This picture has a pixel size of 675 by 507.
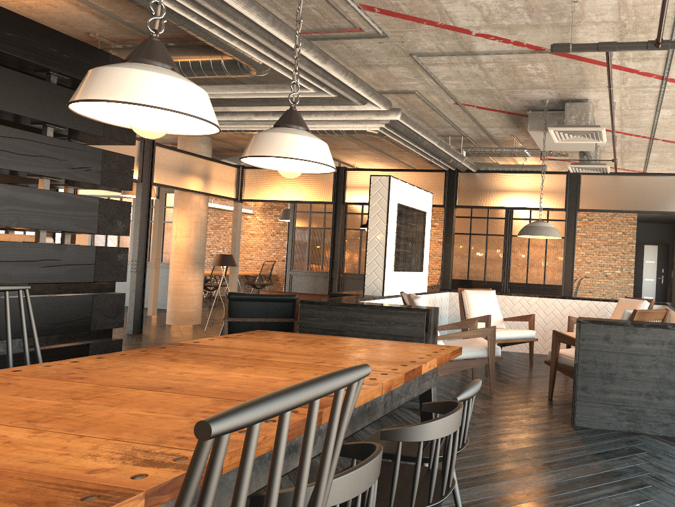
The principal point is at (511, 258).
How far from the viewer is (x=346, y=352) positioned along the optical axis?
2387 mm

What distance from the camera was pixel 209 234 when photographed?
50.0ft

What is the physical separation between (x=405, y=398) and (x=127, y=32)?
187 inches

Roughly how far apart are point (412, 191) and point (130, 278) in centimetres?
446

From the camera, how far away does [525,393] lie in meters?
5.28

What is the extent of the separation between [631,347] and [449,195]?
5.38 meters

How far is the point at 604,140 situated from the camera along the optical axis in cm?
633

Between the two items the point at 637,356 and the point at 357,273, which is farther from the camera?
the point at 357,273

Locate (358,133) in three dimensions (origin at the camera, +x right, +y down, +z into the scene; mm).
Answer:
(-1900, -1549, 6786)

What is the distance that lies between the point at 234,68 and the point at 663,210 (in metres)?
5.90

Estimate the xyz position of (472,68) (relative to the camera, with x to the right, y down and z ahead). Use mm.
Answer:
(-384, -1841, 5301)

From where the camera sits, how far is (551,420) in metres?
4.35

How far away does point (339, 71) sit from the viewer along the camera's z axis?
14.7 feet

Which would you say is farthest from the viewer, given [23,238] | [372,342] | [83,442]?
[23,238]

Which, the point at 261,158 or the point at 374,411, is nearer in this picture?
the point at 374,411

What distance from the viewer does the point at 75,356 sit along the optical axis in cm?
424

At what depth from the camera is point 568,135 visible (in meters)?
6.22

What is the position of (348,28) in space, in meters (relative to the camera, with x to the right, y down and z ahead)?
(-1.35, -1.90, 4.53)

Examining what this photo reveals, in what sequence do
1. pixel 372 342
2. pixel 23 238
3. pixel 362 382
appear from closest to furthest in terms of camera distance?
pixel 362 382, pixel 372 342, pixel 23 238

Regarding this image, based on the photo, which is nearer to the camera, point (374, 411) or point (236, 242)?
point (374, 411)

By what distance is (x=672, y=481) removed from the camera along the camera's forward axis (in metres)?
3.20

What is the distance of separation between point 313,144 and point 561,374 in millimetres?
4756

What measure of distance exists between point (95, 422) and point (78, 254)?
3.82 m
